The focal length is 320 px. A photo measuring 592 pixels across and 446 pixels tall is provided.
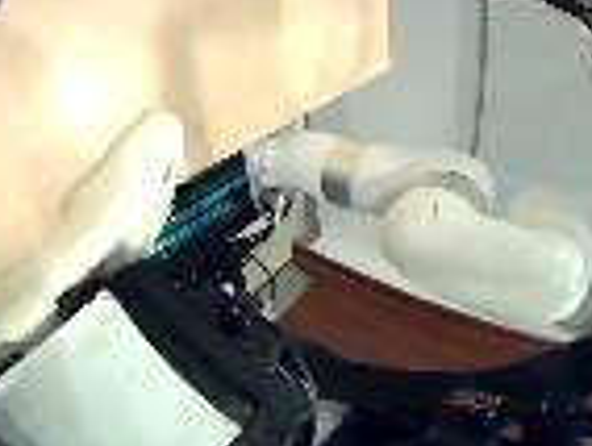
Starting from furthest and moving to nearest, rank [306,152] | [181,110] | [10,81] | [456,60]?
[456,60], [306,152], [181,110], [10,81]

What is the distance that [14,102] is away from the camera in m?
0.180

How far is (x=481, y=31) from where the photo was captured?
0.836m

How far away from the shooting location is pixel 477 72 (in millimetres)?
942

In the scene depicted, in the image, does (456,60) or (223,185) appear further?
(456,60)

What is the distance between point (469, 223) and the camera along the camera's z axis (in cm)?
27.2

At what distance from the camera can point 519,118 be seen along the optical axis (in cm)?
95.8

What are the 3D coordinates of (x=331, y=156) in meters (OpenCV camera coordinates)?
(0.046, -0.084, 0.404)

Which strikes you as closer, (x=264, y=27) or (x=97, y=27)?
(x=97, y=27)

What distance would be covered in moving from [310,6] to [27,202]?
43.1cm

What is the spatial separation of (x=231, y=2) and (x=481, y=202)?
0.352m

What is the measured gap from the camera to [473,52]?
35.48 inches

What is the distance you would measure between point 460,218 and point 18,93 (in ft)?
1.273

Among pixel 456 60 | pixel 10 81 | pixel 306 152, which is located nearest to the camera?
pixel 10 81

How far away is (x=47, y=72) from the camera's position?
18.9cm

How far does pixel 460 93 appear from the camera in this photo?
3.376 ft

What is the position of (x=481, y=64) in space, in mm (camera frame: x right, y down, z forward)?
(666, -495, 913)

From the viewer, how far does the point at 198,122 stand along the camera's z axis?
1.064ft

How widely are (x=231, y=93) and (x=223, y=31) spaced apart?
75mm

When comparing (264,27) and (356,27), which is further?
(356,27)

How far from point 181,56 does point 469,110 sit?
1.120 metres

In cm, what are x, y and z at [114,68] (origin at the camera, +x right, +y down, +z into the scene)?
(-16.3, -12.4, 23.0)

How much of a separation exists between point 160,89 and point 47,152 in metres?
0.122
